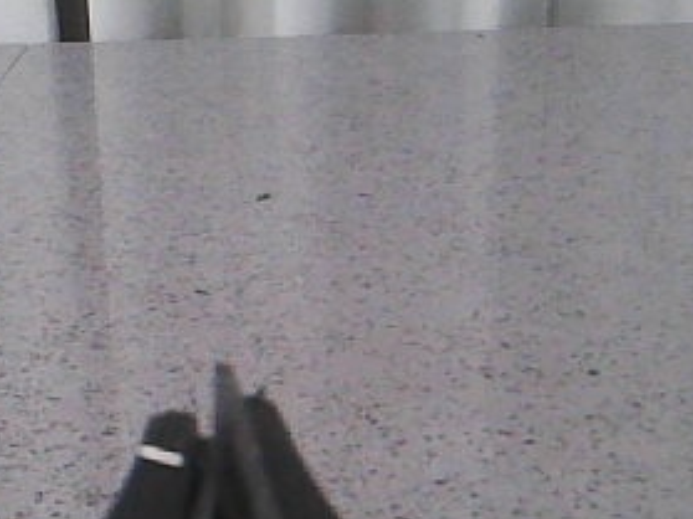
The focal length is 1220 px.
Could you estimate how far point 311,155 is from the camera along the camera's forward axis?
53.3 centimetres

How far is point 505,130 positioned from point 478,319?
7.68 inches

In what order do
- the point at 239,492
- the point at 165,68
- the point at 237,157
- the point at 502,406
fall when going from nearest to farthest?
the point at 239,492 < the point at 502,406 < the point at 237,157 < the point at 165,68

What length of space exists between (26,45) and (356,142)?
28.0 cm

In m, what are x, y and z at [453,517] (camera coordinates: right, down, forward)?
(0.024, 0.060, 0.297)

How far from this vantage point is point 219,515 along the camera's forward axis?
0.304 ft

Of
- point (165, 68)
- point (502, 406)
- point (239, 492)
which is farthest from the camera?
point (165, 68)

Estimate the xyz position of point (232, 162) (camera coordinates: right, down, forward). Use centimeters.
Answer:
(-4.9, -4.1, 52.3)

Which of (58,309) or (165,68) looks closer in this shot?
(58,309)

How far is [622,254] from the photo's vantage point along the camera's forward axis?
1.431ft

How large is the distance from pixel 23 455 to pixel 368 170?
239 mm

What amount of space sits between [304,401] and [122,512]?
0.822ft

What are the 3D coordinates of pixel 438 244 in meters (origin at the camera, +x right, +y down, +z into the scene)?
(0.032, -0.006, 0.442)

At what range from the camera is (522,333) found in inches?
14.99

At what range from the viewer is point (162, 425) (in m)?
0.108

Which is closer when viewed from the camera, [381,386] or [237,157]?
[381,386]

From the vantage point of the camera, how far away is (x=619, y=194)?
1.604ft

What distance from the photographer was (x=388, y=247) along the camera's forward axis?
17.39 inches

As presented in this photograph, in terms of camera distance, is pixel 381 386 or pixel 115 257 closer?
pixel 381 386

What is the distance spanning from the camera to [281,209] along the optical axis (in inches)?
18.67

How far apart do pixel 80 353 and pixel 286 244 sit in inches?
4.01

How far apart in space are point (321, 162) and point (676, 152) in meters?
0.149

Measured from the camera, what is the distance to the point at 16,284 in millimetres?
408
